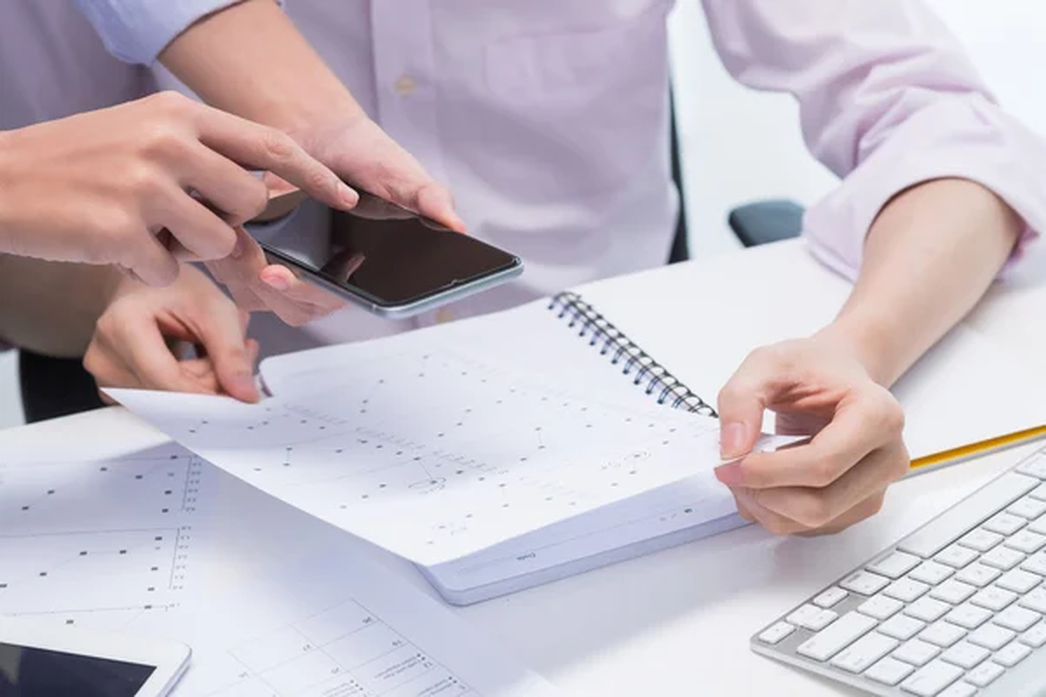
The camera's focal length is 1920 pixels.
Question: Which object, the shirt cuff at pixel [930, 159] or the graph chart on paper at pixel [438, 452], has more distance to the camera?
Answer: The shirt cuff

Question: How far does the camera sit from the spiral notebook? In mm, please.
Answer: About 960 millimeters

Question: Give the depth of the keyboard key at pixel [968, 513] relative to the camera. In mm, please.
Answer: About 845 millimeters

